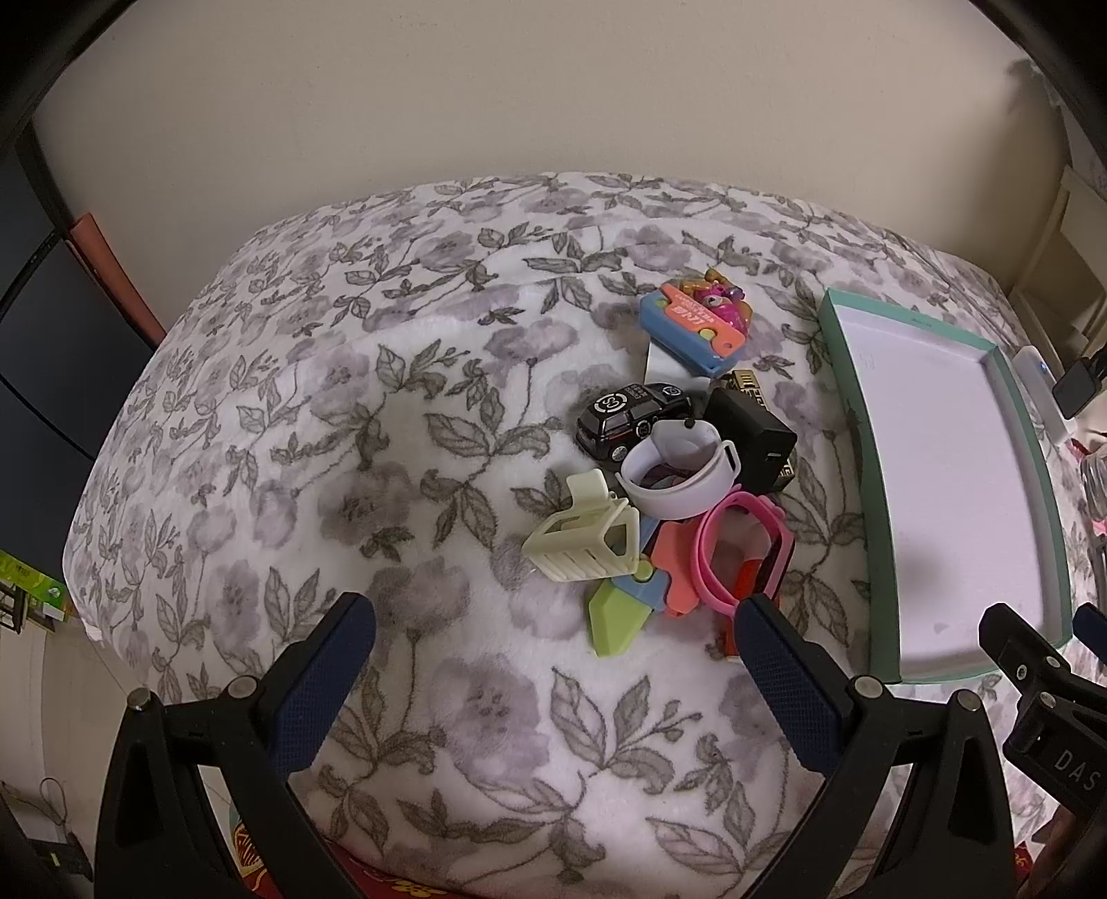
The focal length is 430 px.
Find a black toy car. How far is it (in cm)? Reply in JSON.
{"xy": [620, 420], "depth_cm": 23.1}
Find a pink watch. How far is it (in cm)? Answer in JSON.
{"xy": [770, 516], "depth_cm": 19.0}
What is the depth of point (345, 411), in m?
0.297
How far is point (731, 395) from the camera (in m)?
0.220
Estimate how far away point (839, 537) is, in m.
0.212
